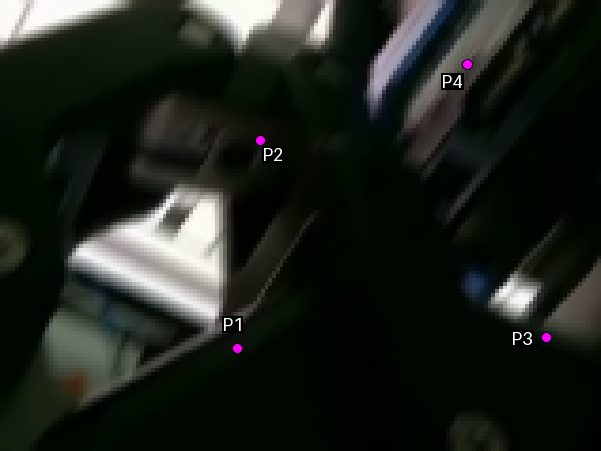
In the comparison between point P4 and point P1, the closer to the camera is point P1.
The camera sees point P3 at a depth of 8.8 cm.
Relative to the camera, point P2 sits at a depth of 10.8 cm.
